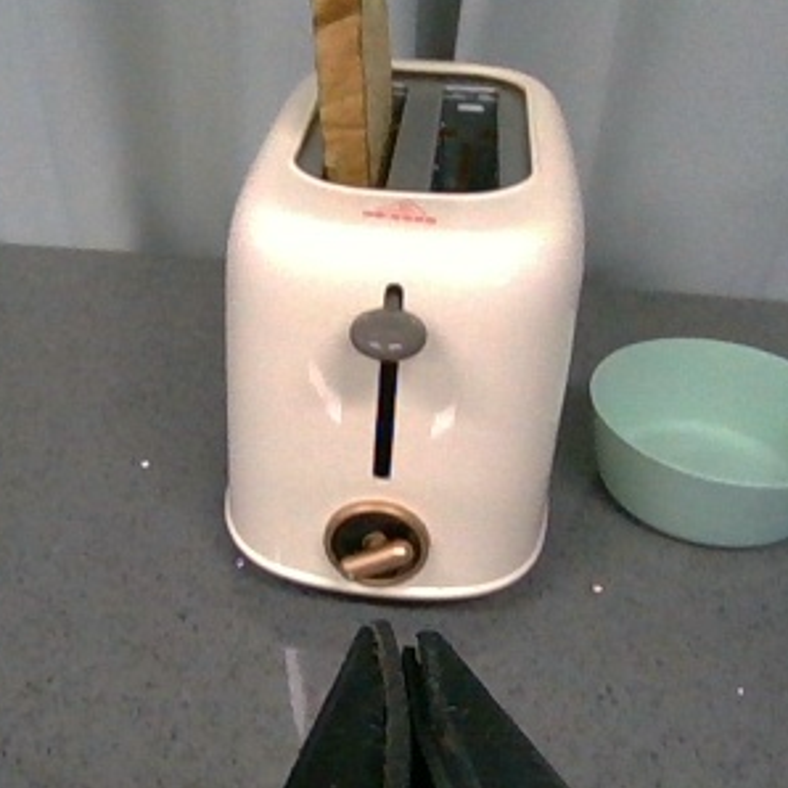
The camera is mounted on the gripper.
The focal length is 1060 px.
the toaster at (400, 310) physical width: 12.3 centimetres
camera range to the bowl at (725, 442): 52.7 centimetres
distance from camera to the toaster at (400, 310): 33.6 centimetres
